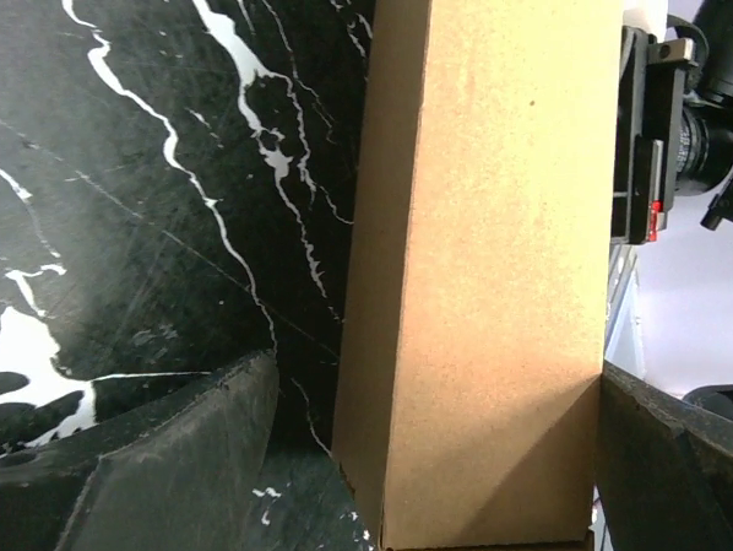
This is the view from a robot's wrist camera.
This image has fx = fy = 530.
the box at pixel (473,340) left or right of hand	Right
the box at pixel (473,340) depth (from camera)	115 mm
